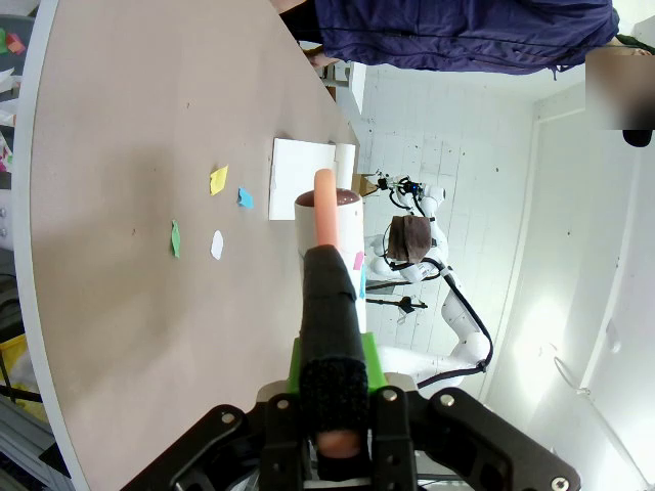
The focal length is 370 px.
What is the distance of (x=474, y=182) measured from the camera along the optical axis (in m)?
3.936

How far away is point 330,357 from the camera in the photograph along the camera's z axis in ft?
0.337

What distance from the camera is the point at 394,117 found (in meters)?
3.947

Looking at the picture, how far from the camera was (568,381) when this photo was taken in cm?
247.2

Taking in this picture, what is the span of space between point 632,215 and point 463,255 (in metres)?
2.235

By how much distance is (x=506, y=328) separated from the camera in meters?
4.122

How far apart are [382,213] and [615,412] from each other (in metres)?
3.020

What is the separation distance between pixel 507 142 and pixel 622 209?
1.968 metres

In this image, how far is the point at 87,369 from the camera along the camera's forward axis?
0.157m

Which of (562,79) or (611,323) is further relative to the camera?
(562,79)

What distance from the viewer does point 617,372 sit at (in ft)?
6.269

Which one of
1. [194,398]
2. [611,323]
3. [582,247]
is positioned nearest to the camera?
[194,398]

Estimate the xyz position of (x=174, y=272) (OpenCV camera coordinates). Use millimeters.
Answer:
(-113, 6, 245)

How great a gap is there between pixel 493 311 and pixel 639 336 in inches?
94.19

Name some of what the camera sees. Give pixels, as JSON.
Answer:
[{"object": "lint roller", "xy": [328, 221]}]

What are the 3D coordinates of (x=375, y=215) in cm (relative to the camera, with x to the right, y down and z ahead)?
(44.9, -54.5, 404.1)

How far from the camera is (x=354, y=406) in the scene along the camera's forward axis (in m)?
0.098

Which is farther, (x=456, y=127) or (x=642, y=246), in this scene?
(x=456, y=127)
